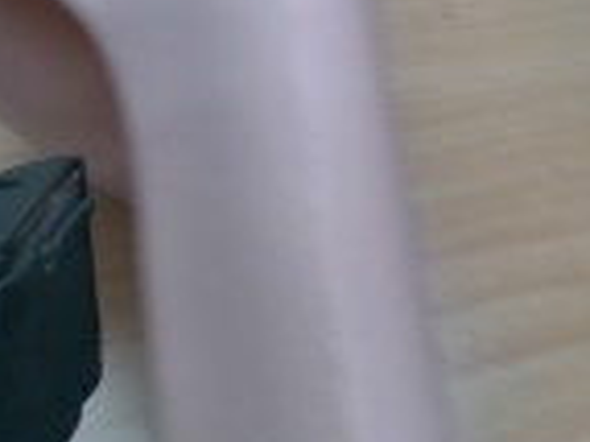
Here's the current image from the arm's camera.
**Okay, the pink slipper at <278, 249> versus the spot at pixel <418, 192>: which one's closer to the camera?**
the pink slipper at <278, 249>

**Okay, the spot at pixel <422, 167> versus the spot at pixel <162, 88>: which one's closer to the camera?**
the spot at pixel <162, 88>

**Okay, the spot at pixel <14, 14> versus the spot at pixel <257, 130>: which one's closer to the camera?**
the spot at pixel <257, 130>

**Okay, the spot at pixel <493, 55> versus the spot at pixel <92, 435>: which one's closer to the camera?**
the spot at pixel <92, 435>

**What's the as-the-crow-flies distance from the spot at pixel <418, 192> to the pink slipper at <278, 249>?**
100 millimetres

